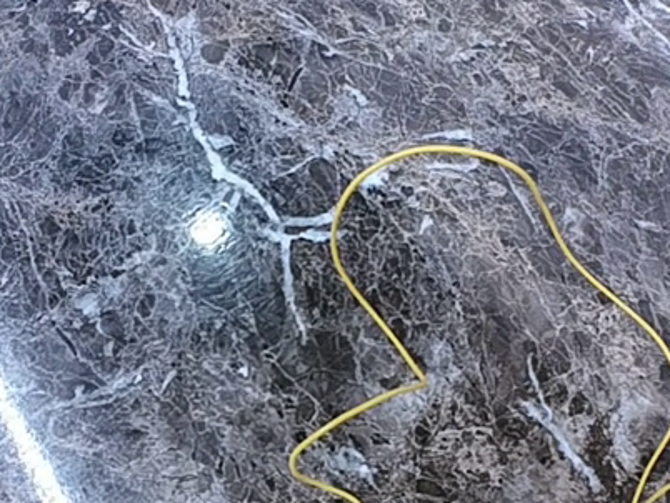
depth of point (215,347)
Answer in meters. Close to 0.223 m.
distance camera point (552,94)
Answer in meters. Depth: 0.262 m.
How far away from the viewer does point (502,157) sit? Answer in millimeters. 249 mm, roughly.
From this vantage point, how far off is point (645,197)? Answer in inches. Somewhere near 9.4 in.
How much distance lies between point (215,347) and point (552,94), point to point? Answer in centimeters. About 19.8 cm.
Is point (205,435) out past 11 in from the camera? no
